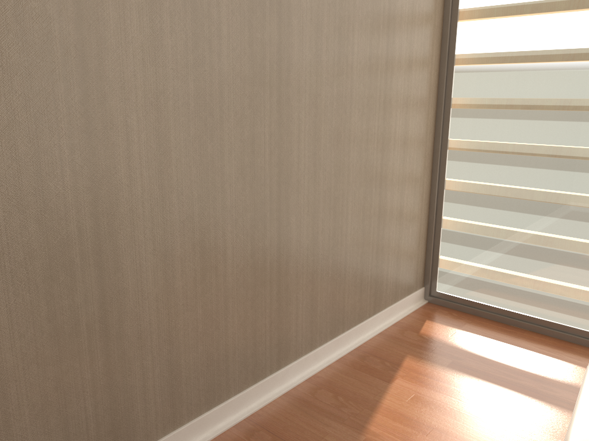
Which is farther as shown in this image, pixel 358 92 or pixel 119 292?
pixel 358 92

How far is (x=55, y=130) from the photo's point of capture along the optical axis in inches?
67.3

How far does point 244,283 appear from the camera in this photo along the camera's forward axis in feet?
8.30

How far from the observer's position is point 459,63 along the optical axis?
3673 millimetres

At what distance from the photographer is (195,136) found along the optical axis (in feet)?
7.07

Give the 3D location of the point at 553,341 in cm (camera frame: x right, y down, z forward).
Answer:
(177, 83, 349)

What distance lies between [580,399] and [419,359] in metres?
1.46

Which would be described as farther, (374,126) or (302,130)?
(374,126)

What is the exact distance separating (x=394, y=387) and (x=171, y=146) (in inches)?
73.1

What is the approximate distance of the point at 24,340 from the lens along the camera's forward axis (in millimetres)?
1743

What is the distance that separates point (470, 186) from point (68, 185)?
9.51 feet

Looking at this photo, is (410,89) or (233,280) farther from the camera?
(410,89)

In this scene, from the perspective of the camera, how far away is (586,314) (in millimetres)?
3411

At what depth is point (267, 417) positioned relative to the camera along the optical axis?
8.64 feet

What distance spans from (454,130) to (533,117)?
0.55 metres

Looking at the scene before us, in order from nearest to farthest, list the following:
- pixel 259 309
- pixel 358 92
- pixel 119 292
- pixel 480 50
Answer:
pixel 119 292 → pixel 259 309 → pixel 358 92 → pixel 480 50

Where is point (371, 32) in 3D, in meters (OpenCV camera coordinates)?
(0.46, -1.11, 3.02)

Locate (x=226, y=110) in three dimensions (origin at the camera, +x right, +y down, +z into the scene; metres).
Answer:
(-0.30, -0.49, 2.26)

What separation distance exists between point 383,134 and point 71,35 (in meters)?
2.07

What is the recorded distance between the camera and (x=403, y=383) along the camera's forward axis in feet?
9.69

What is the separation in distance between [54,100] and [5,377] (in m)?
0.94

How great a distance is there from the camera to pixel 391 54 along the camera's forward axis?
127 inches

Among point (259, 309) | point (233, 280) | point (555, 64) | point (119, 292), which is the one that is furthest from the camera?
point (555, 64)
